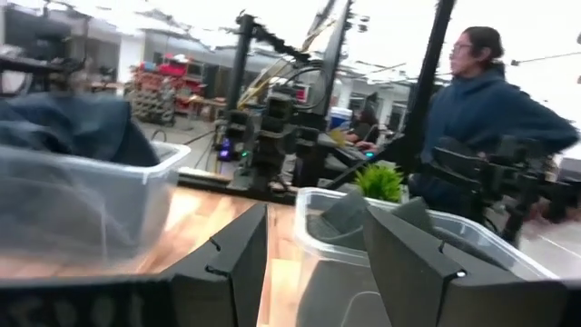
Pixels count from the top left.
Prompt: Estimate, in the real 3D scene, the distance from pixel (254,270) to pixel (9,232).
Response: Best guess: 48.0 cm.

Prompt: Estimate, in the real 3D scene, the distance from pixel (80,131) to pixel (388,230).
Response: Best guess: 49.1 cm.

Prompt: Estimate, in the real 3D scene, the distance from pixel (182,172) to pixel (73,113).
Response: Best guess: 31.2 cm.

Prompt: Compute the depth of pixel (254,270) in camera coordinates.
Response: Approximately 8.2 cm.

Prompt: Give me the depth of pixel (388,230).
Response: Looks like 8.3 cm.

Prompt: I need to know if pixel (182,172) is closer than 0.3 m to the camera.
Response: No

